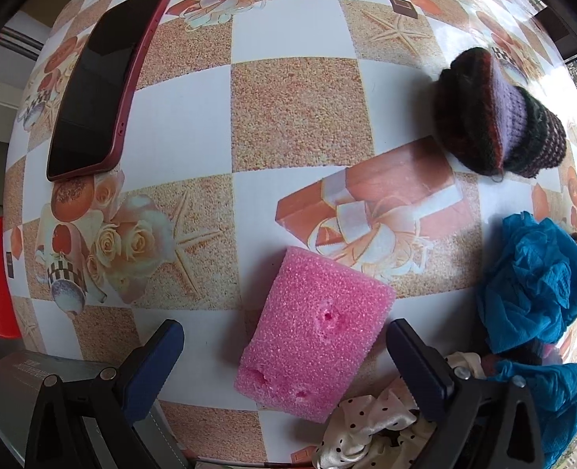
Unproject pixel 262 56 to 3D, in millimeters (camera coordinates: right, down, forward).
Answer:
(-13, -95, 102)

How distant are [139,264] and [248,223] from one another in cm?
6.2

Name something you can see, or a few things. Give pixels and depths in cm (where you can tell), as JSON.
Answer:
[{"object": "pink sponge", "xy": [313, 334], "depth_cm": 8.7}, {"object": "dark striped knitted roll", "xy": [502, 115]}, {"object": "polka-dot scrunchie", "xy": [372, 429], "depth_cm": 7.9}, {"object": "dark red phone", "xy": [102, 79]}]

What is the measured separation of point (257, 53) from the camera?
102mm

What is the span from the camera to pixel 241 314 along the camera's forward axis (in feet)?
0.354

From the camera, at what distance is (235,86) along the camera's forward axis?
10.4 cm

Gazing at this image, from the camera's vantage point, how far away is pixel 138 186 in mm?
106

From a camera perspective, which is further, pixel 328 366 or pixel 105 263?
pixel 105 263

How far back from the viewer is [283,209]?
0.106m

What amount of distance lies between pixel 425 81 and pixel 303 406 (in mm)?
181

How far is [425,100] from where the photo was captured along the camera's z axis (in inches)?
4.02

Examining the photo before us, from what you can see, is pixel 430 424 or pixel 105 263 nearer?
pixel 430 424

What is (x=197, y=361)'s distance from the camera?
0.109 m

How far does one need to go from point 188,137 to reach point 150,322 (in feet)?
0.324

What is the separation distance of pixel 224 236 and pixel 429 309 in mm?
110

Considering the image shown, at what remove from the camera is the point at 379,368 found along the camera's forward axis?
10.9 centimetres

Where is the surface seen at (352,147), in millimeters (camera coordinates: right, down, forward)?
(30, -41, 104)
